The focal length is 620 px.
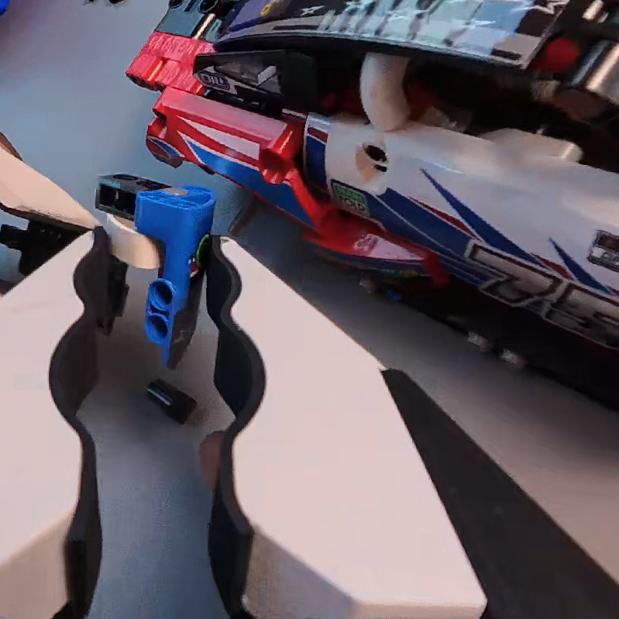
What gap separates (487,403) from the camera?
15.4 centimetres

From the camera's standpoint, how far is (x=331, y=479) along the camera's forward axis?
0.08 metres

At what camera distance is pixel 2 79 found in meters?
0.33

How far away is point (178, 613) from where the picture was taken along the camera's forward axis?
0.16 metres

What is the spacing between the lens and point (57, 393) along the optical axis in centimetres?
8.3

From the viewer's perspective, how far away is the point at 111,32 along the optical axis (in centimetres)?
29.6

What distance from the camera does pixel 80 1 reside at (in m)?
0.33

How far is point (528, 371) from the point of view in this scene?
153 millimetres

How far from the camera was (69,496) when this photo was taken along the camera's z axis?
2.73 inches
